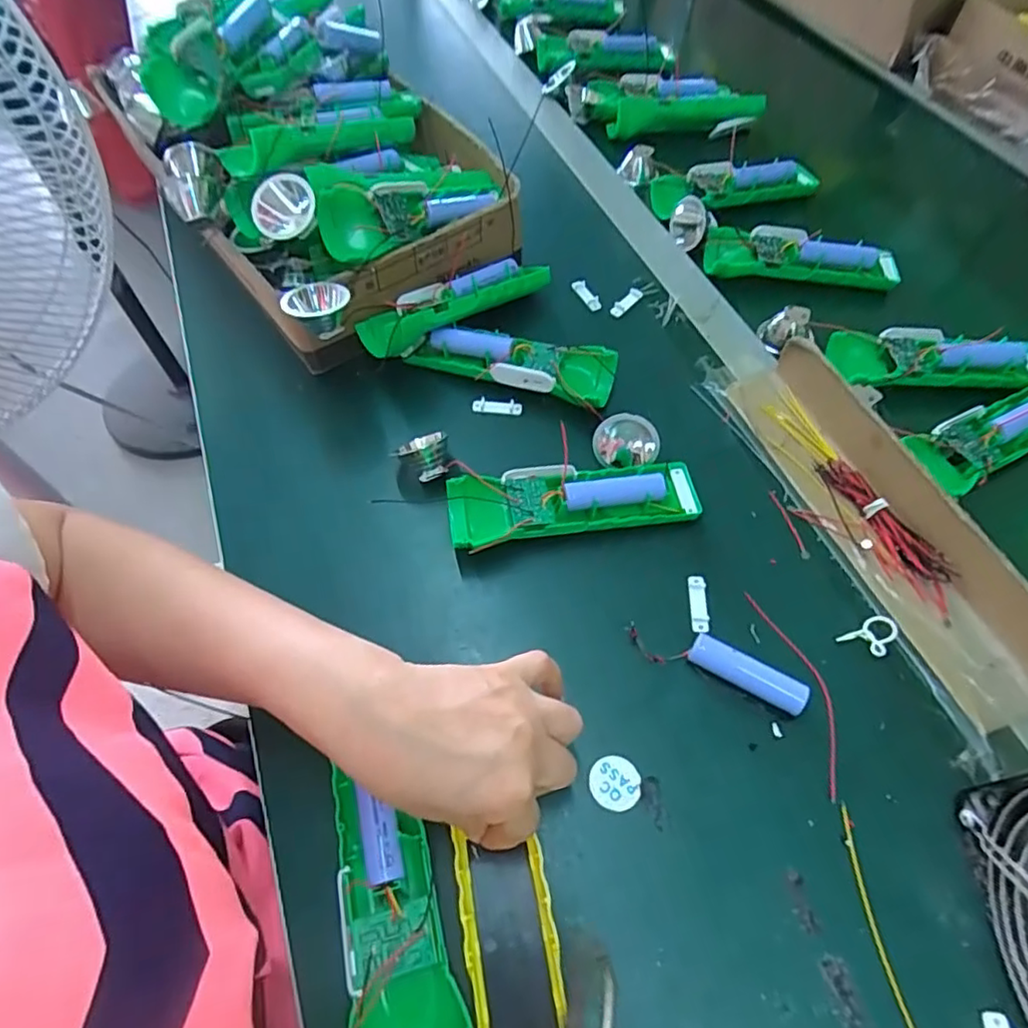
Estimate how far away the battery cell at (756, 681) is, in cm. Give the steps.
Opposite edges: (692, 646), (808, 705)
Physical size ≈ 7.5 cm
Size in the image = sqrt((808 - 692)^2 + (705 - 646)^2) = 130 px
Focal length ≈ 620 px
Depth = focal length * physical size / size in the image = 620 * 7.5 / 130 = 35.8 cm
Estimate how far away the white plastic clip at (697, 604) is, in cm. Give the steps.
Opposite edges: (695, 575), (701, 633)
Physical size ≈ 3.6 cm
Size in the image = sqrt((701 - 695)^2 + (633 - 575)^2) = 58 px
Depth = focal length * physical size / size in the image = 620 * 3.6 / 58 = 38.5 cm
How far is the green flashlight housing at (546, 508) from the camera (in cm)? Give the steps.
Opposite edges: (447, 516), (700, 501)
Physical size ≈ 16.6 cm
Size in the image = sqrt((700 - 447)^2 + (516 - 501)^2) = 253 px
Depth = focal length * physical size / size in the image = 620 * 16.6 / 253 = 40.7 cm
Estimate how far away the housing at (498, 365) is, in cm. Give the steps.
Opposite edges: (428, 336), (614, 384)
Physical size ≈ 14.5 cm
Size in the image = sqrt((614 - 428)^2 + (384 - 336)^2) = 192 px
Depth = focal length * physical size / size in the image = 620 * 14.5 / 192 = 46.8 cm
